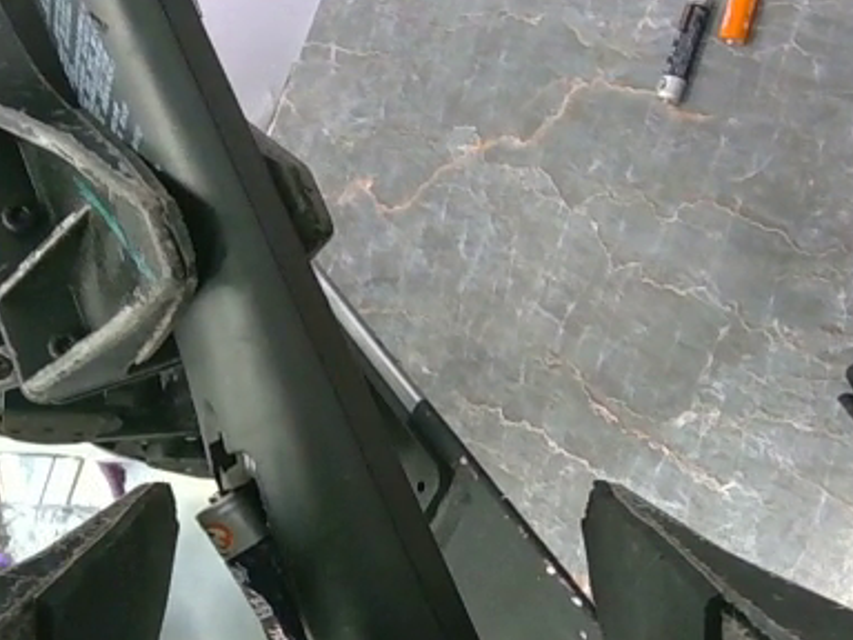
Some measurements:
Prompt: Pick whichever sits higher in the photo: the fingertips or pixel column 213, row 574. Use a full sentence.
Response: In the photo, the fingertips appear higher than pixel column 213, row 574.

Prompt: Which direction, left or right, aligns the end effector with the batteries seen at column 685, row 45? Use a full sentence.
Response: In the photo, the batteries seen at column 685, row 45 is found to the right of the gripper.

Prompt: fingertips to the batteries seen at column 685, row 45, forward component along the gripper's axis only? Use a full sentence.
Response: The approach depth from the fingertips to the batteries seen at column 685, row 45 is about 0.243 m.

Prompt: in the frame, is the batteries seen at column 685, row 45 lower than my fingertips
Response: No.

